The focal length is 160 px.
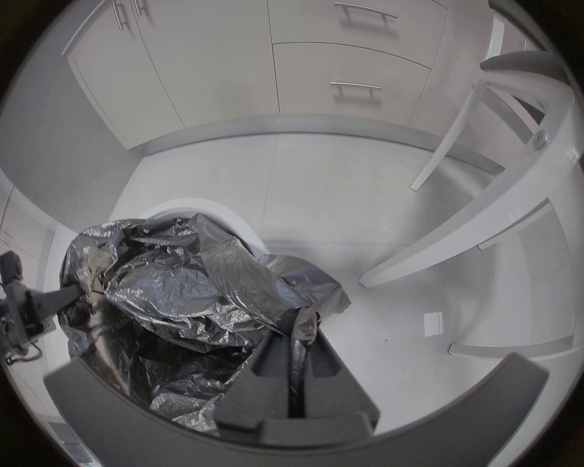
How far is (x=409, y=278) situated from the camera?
328 millimetres

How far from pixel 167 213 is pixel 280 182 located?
0.367m

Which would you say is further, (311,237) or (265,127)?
(265,127)

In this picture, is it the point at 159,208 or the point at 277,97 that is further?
the point at 277,97

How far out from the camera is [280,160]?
49.9cm

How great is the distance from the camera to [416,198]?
418 mm

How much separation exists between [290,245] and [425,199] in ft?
1.526

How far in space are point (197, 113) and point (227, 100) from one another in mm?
131

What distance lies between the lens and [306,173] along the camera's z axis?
0.470 m

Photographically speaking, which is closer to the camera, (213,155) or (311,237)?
(311,237)

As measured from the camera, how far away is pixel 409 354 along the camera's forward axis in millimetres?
255

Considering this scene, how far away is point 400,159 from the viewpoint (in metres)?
0.489

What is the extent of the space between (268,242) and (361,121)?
1.750 ft

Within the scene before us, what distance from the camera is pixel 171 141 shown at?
559 millimetres

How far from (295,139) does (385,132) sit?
0.358 m

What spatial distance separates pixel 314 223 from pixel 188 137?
0.672 metres

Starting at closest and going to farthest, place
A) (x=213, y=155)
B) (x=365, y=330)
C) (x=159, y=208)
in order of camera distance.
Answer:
(x=159, y=208) < (x=365, y=330) < (x=213, y=155)

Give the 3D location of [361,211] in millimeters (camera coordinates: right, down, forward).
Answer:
(191, -63, 409)

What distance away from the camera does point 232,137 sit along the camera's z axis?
22.73 inches

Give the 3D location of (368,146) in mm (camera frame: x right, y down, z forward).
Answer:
(294, -337, 519)

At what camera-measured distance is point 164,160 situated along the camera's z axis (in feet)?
1.862

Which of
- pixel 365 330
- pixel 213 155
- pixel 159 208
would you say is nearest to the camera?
pixel 159 208

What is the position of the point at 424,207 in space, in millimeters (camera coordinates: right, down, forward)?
(422, -84, 404)
